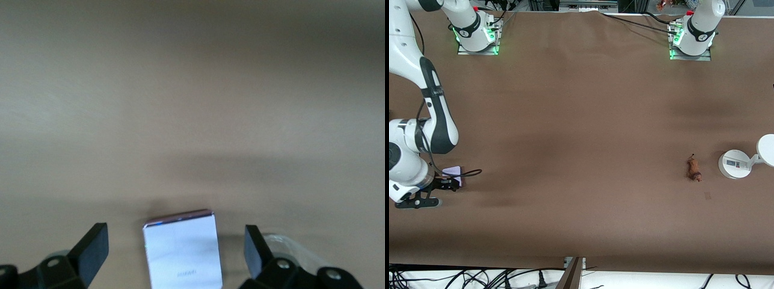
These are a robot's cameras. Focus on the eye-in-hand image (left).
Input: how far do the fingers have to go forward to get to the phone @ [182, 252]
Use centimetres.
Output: 7 centimetres
